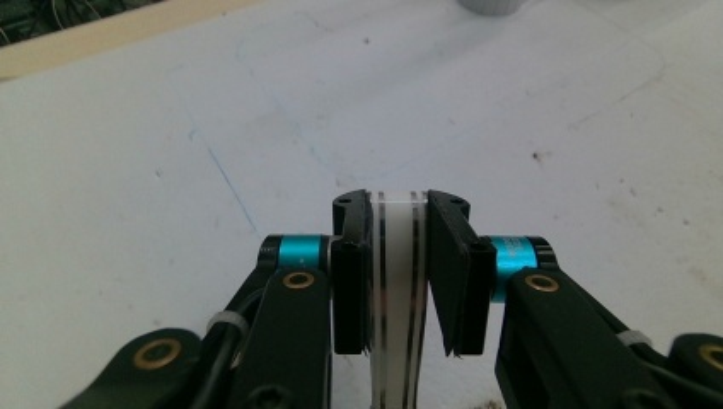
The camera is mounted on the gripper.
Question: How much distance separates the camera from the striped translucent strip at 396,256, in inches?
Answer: About 3.8 inches.

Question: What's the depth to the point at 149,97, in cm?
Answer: About 25.3 centimeters.

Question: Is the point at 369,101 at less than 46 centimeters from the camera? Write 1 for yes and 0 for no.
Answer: 1

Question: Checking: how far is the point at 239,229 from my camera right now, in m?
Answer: About 0.200 meters.

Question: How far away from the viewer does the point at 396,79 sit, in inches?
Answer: About 10.5 inches.

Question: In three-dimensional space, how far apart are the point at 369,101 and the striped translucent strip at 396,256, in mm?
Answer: About 178 millimeters.

